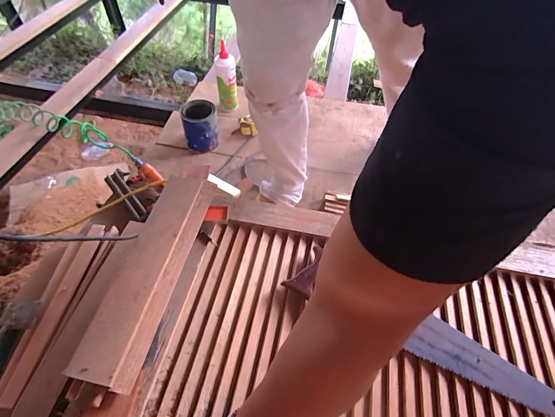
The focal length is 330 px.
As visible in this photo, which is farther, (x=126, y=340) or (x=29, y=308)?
(x=29, y=308)

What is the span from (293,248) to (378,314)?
0.448 m

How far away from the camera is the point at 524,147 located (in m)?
0.159

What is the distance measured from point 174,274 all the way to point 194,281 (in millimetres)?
53

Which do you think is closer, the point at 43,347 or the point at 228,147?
the point at 43,347

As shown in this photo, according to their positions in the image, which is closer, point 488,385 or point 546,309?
point 488,385

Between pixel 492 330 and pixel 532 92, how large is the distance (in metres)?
0.546

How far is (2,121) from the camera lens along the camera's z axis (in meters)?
1.253

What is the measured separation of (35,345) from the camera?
631 mm

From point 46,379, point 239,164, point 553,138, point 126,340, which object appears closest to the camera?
point 553,138

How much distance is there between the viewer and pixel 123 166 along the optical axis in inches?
89.60

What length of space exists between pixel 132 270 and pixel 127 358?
0.137 m

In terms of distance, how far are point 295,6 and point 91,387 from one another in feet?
2.068

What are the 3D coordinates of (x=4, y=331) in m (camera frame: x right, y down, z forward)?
(-0.555, 0.250, 0.664)

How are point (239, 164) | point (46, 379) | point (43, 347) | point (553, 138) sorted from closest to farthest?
1. point (553, 138)
2. point (46, 379)
3. point (43, 347)
4. point (239, 164)

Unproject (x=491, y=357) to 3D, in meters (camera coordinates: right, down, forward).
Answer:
(0.350, 0.243, 0.534)

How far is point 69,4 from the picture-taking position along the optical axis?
1.802 meters

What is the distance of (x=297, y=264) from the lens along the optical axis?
0.636 metres

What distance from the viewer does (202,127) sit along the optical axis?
0.981 meters

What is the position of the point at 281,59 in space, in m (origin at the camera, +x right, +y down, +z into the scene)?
(0.007, -0.235, 0.516)

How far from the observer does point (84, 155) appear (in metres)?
2.288

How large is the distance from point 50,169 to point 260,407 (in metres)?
2.427

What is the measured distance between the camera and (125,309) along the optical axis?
51.1cm
